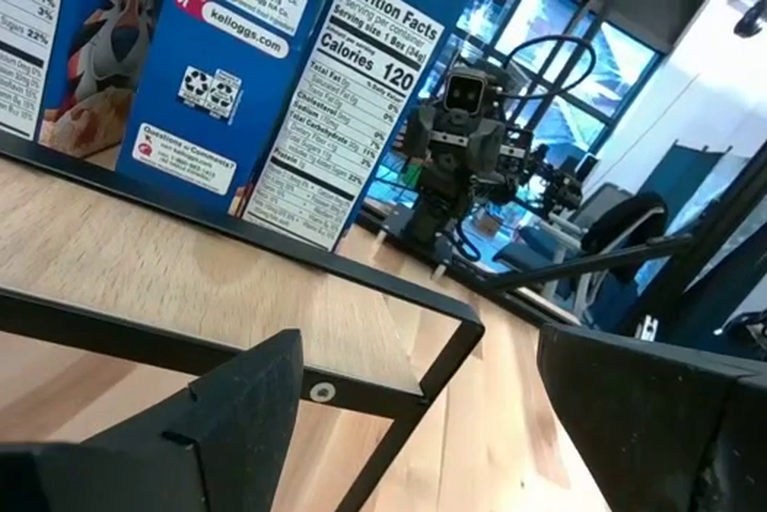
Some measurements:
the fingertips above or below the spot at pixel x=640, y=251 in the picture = below
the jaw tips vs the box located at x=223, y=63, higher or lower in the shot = lower
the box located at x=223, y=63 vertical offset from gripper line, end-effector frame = 2.6 inches up
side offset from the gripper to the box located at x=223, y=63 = 2.4 inches left
